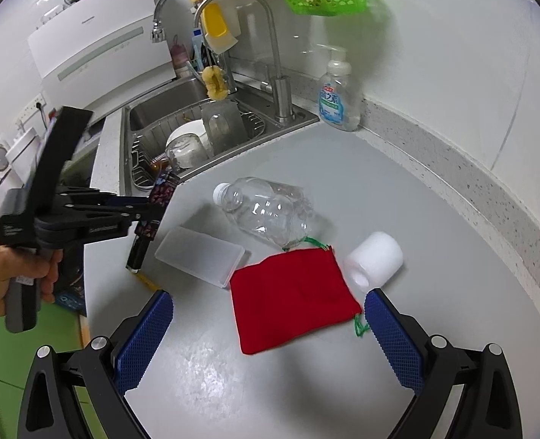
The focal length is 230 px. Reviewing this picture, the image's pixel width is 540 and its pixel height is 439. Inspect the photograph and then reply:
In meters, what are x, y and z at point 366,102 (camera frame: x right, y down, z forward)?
(0.166, -0.205, 0.343)

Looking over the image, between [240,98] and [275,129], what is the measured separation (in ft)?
0.71

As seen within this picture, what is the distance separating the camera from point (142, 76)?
730mm

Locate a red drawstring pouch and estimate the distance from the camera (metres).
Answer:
(293, 293), 0.203 metres

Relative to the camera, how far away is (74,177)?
3.287 ft

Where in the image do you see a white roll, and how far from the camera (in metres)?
[374,261], 0.182 metres

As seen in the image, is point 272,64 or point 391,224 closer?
point 391,224

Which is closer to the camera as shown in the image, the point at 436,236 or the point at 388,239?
the point at 388,239

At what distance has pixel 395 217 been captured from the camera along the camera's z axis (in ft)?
0.83

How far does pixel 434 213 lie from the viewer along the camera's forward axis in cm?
24.8

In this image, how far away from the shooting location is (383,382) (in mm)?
147

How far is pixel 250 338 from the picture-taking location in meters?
0.19

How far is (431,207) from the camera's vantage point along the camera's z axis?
0.833 ft

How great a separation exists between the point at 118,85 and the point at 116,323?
93.7cm

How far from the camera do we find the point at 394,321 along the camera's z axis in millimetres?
77

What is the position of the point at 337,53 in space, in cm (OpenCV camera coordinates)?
(10.7, -26.6, 29.1)

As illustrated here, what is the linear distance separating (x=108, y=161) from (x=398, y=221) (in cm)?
61.1

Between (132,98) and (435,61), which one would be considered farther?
(132,98)

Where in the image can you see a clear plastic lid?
(199, 255)

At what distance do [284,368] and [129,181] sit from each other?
0.41 metres
